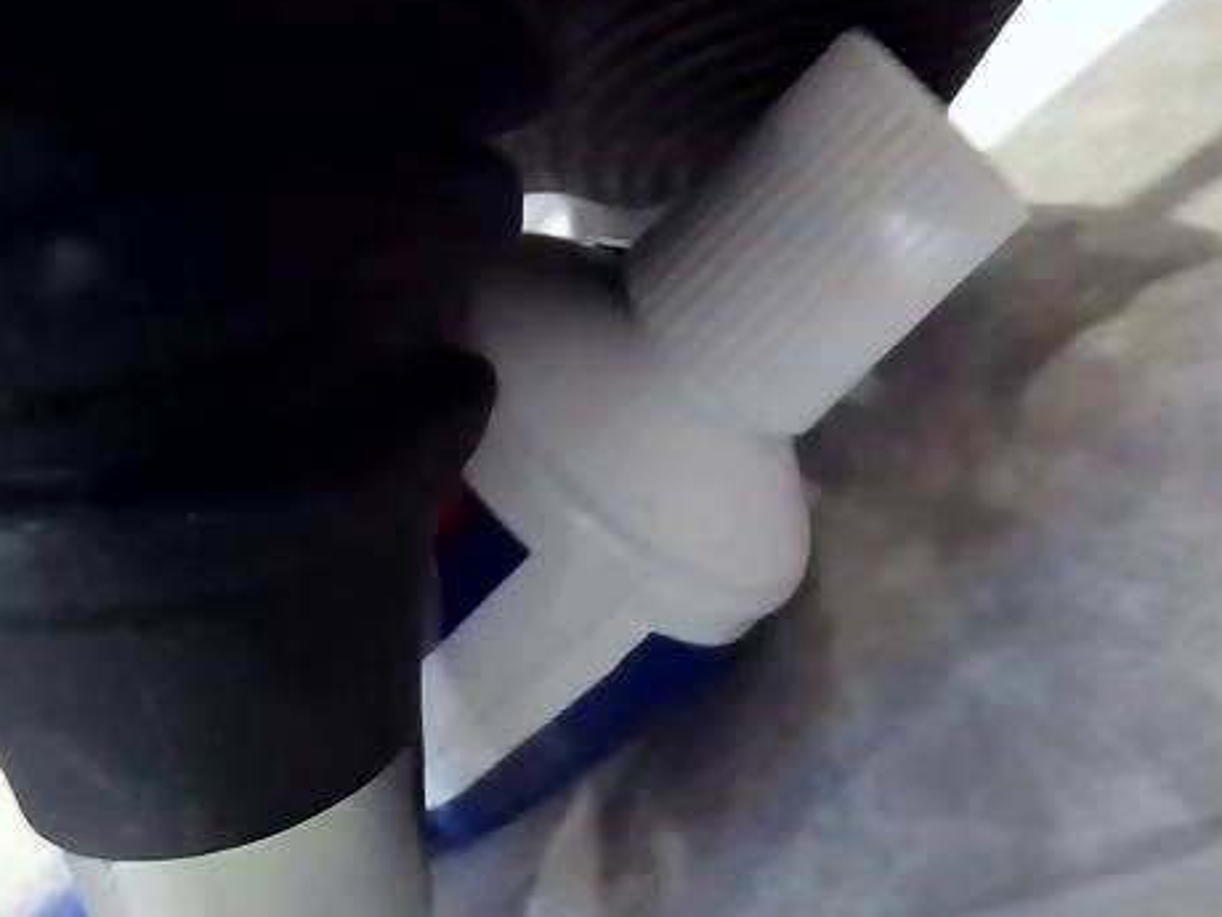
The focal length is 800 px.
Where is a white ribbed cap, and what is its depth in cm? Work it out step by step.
Position in the image: (851, 211)
Edges: (731, 157), (902, 336)
Size in pixels = √((902 - 731)² + (336 - 157)²) = 248 px
Physical size ≈ 1.9 cm
Depth = focal length · physical size / size in pixels = 800 · 1.9 / 248 = 6.1 cm
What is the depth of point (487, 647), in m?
0.095
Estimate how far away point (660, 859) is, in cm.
9.3
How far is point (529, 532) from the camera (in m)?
0.083
